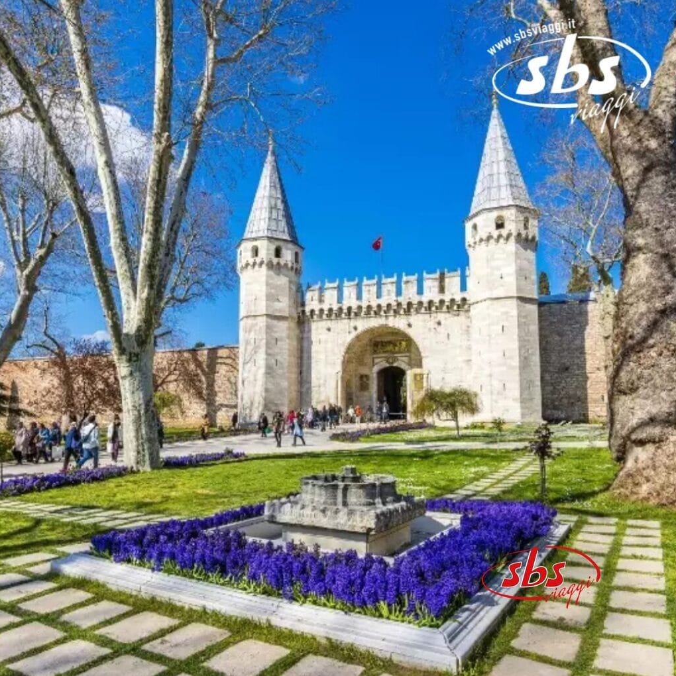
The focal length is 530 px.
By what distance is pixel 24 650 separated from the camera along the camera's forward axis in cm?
282

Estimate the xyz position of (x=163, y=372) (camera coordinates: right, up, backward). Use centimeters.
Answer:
(-1111, -222, -3403)

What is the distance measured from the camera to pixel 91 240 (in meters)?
9.79

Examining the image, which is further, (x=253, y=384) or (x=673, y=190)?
(x=253, y=384)

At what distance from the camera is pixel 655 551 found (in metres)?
4.58

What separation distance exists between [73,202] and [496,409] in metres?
20.5

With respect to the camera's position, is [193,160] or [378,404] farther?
[378,404]

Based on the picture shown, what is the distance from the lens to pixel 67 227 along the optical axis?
1494 cm

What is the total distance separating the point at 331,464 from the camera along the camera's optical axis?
37.3 feet

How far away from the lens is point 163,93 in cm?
969

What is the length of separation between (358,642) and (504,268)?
2548 cm

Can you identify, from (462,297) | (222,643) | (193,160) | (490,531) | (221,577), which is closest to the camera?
(222,643)

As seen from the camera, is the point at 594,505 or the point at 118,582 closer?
the point at 118,582

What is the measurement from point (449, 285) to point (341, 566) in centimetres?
2690

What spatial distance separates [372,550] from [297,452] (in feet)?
35.3

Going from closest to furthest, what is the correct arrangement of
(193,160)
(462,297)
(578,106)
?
(578,106)
(193,160)
(462,297)

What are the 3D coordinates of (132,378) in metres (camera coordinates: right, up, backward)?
(-4.06, -0.79, -10.54)

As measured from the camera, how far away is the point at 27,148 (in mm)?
14953

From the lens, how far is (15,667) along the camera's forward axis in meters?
2.64

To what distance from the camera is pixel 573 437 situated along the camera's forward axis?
59.1 ft

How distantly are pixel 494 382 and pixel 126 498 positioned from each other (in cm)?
2053

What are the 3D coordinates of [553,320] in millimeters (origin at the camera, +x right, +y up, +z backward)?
(11336, 924, -28188)

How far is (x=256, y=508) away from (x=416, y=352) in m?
26.9
